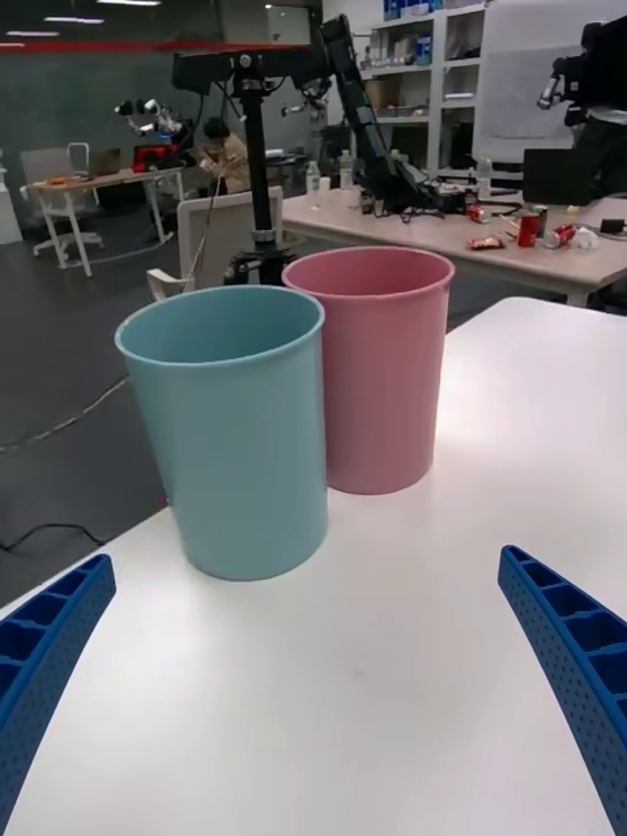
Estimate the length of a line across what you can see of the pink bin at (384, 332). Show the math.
Real size ≈ 26.7 cm
Edge pixels: (369, 247), (369, 493)
Size in pixels = 493 - 247 = 246 px
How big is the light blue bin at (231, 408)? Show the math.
Real size ≈ 26.4 cm
Edge pixels: (218, 288), (224, 578)
Size in pixels = sqrt((224 - 218)^2 + (578 - 288)^2) = 290 px
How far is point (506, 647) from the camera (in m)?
0.385
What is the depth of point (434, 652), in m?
0.388
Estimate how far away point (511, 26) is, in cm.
517.9
